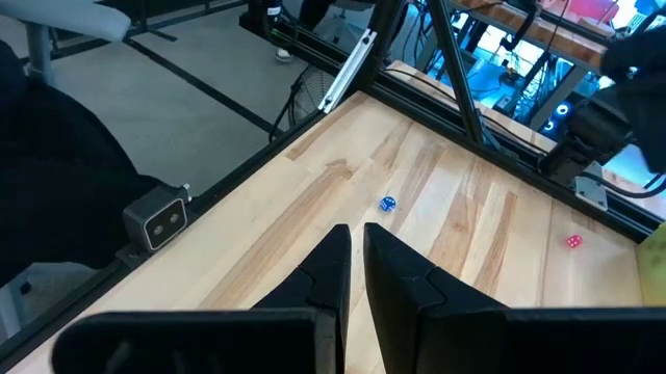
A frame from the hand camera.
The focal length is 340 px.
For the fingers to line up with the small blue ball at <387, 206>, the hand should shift 6.0 cm right.
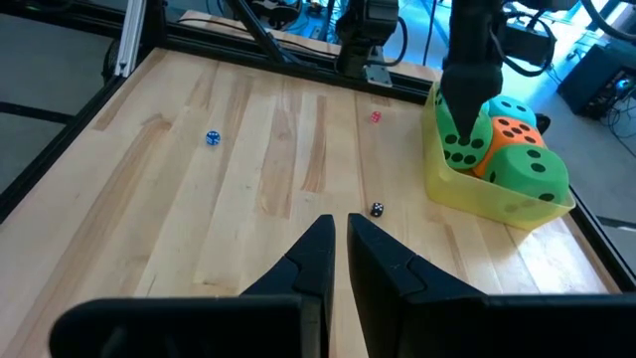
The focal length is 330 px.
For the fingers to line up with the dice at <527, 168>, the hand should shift 26.7 cm right.
